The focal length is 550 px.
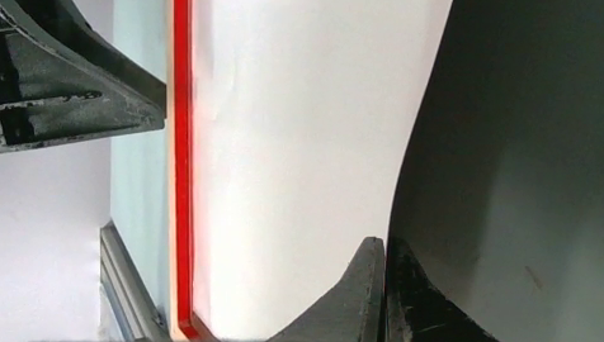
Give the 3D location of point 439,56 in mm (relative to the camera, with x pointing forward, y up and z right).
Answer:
(168, 36, 43)

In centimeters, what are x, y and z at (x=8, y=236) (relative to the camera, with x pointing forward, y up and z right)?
(67.9, -7.6, -33.2)

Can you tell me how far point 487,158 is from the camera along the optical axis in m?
0.152

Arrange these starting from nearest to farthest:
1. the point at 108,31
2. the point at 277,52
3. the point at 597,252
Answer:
the point at 597,252 → the point at 277,52 → the point at 108,31

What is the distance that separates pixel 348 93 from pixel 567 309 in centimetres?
11.5

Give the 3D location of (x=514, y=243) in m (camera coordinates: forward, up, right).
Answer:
(0.142, -0.020, 0.058)

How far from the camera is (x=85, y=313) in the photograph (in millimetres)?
764

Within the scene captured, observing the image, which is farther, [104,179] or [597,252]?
[104,179]

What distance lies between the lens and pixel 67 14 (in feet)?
1.207

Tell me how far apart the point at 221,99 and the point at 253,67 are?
4.9 centimetres

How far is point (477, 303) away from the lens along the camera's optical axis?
0.154 metres

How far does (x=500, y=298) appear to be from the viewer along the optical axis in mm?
146

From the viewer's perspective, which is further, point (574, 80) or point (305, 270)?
point (305, 270)

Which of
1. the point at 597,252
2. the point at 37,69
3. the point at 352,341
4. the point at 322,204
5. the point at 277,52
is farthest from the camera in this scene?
the point at 37,69

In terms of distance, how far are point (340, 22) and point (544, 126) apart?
0.102 meters

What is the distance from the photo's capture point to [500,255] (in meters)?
0.147

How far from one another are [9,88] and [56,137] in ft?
0.109

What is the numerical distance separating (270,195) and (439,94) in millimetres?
126

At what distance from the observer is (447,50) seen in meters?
0.165

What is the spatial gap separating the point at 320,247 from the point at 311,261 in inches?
0.40

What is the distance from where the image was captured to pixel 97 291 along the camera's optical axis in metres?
0.757

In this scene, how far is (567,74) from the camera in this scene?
0.127 meters
